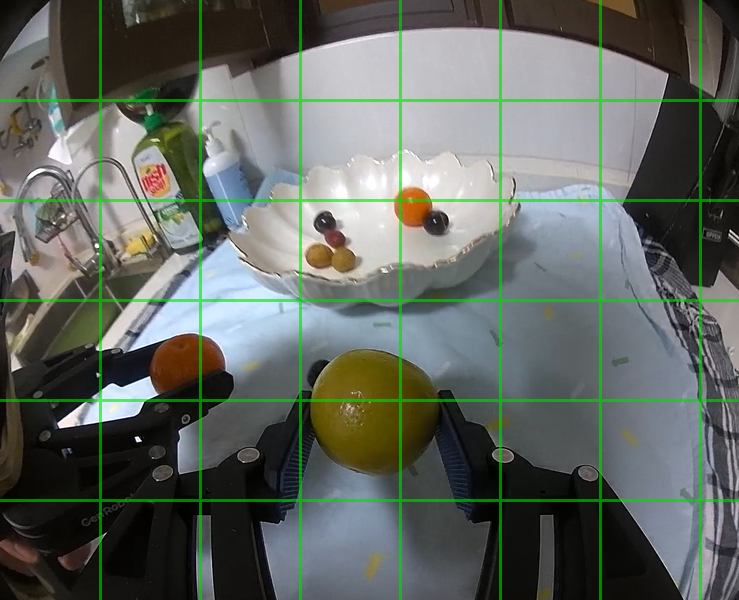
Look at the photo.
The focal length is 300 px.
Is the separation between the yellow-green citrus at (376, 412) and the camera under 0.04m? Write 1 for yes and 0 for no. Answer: 0
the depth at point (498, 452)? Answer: around 0.071m
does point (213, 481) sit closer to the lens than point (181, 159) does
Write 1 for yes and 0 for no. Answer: 1
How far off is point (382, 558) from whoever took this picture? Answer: around 0.114m
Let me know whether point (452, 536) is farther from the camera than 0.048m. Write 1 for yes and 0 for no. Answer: 1
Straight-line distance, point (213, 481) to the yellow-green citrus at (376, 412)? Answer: around 0.052m
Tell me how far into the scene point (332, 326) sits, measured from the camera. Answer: around 0.252m
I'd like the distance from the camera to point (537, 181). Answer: around 0.357m
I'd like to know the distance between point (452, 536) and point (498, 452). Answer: around 0.093m
